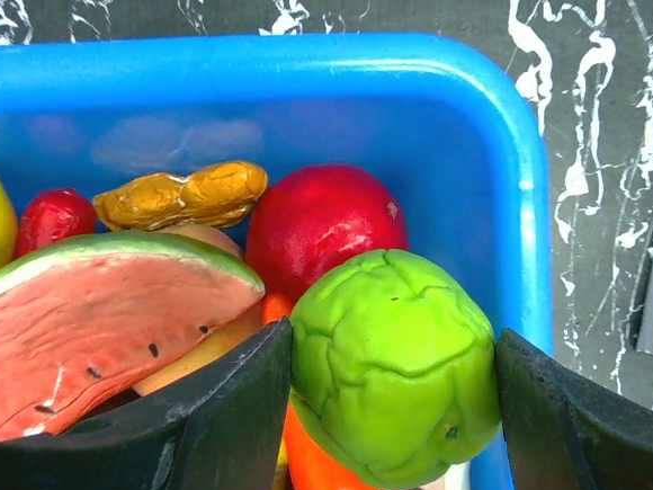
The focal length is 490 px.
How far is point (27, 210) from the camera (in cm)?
18.7
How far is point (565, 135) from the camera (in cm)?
28.2
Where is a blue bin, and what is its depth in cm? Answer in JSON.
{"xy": [494, 123], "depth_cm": 14.9}
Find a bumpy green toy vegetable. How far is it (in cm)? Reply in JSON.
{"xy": [396, 366], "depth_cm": 12.0}
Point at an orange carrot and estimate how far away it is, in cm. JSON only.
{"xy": [325, 483], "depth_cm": 18.5}
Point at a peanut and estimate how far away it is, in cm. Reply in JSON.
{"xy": [180, 194], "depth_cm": 20.0}
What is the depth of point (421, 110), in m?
0.158
